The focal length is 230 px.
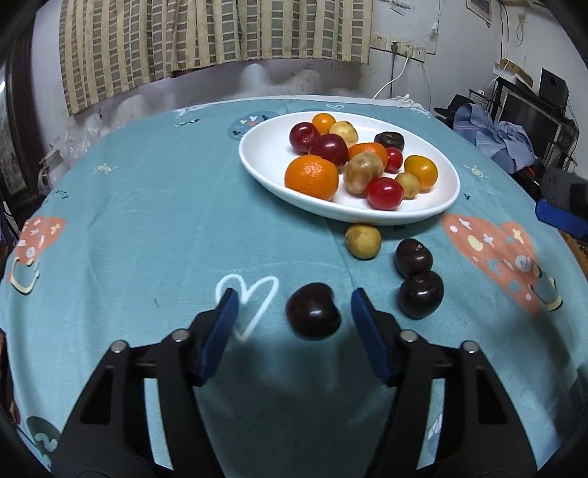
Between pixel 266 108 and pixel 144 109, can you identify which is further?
pixel 144 109

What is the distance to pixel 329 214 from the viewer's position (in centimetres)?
16.5

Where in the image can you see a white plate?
[265, 172]

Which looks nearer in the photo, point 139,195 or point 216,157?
point 139,195

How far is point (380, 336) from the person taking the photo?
0.251 feet

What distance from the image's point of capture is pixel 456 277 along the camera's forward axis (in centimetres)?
14.7

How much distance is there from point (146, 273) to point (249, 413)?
0.414 feet

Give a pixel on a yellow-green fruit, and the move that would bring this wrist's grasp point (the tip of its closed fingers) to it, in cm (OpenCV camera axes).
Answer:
[363,241], offset (5.0, -2.9, 2.4)

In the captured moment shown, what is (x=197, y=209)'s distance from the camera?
0.199 meters

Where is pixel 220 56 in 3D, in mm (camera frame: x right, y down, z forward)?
(-276, -665, 626)

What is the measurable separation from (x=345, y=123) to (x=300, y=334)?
25.5 cm

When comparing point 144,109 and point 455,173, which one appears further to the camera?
point 144,109

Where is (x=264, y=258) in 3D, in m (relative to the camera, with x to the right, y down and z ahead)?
(-0.021, 0.018, 0.163)

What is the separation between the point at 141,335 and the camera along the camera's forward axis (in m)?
0.113

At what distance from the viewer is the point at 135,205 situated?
20.1cm

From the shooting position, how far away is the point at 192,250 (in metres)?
0.166

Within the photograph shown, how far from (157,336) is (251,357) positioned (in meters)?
0.064

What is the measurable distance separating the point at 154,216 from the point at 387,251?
8.47 inches

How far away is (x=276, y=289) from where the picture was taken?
0.145 m
